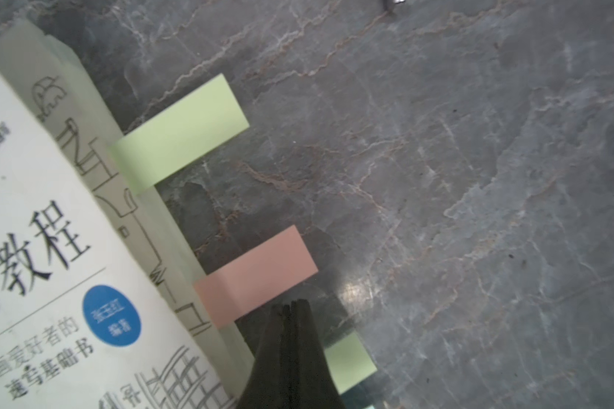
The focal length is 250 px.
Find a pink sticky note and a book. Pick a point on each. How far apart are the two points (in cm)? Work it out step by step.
Pink sticky note: pixel (254, 275), depth ≈ 9.7 cm
Book: pixel (18, 217), depth ≈ 8.3 cm
Offset in the image plane ≈ 8.1 cm
Depth offset = 9.7 - 8.3 = 1.4 cm
Total distance = √(offset in the image plane² + depth offset²) = √(8.1² + 1.4²) = 8.2 cm
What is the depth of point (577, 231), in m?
0.114
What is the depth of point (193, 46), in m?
0.107
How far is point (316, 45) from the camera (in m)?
0.108
